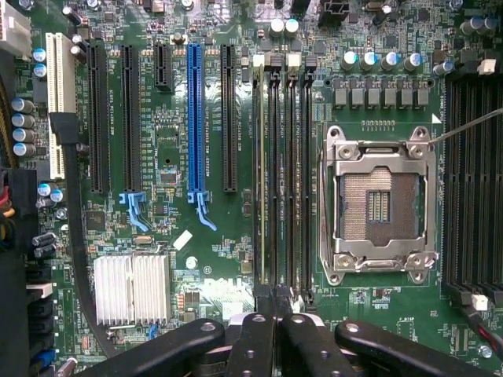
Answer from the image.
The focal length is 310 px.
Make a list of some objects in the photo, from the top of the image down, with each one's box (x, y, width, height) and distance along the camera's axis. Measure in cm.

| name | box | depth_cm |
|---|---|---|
| cylindrical capacitor | [373, 5, 19, 21] | 18.8 |
| cylindrical capacitor | [61, 6, 22, 21] | 18.1 |
| cylindrical capacitor | [460, 17, 23, 18] | 19.4 |
| cylindrical capacitor | [269, 19, 16, 18] | 18.7 |
| white expansion slot | [46, 33, 30, 146] | 18.0 |
| black expansion slot | [86, 42, 23, 152] | 19.0 |
| blue expansion slot | [187, 43, 29, 188] | 18.6 |
| black expansion slot | [221, 45, 16, 147] | 18.9 |
| black expansion slot | [121, 46, 20, 146] | 18.6 |
| cylindrical capacitor | [340, 51, 18, 20] | 18.9 |
| cylindrical capacitor | [381, 52, 17, 19] | 18.9 |
| cylindrical capacitor | [360, 52, 17, 19] | 18.9 |
| cylindrical capacitor | [403, 53, 18, 18] | 19.0 |
| cylindrical capacitor | [433, 60, 21, 16] | 19.1 |
| black flat cable | [50, 112, 69, 246] | 17.5 |
| cylindrical capacitor | [11, 113, 24, 15] | 18.7 |
| silver CPU socket | [319, 126, 120, 159] | 19.9 |
| cylindrical capacitor | [13, 128, 22, 15] | 18.8 |
| cylindrical capacitor | [13, 143, 23, 14] | 18.8 |
| cylindrical capacitor | [31, 232, 25, 15] | 19.0 |

